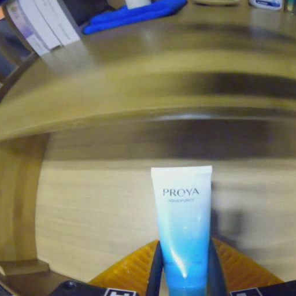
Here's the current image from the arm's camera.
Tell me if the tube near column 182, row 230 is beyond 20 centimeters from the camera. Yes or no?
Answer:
No.
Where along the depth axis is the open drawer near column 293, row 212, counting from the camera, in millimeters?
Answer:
Depth: 141 millimeters.
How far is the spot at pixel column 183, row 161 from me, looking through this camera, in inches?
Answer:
It's about 8.2 inches away.
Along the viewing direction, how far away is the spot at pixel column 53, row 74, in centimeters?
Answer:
About 17.7 centimeters from the camera.
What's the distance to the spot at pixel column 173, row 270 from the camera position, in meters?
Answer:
0.103 meters or so.
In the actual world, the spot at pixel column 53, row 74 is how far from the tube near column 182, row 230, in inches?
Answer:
Roughly 8.7 inches in a straight line.
